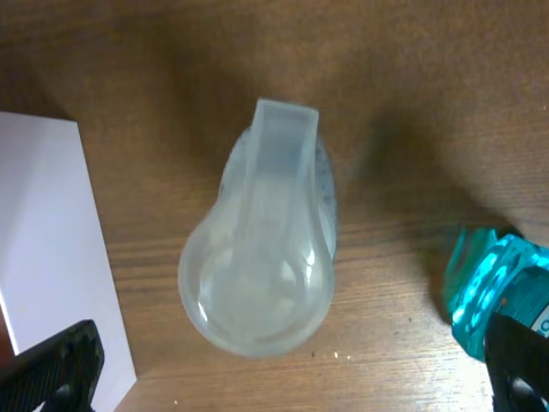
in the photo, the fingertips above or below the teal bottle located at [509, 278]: Below.
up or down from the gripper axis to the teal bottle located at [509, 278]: Down.
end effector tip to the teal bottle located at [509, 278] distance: 7 inches.
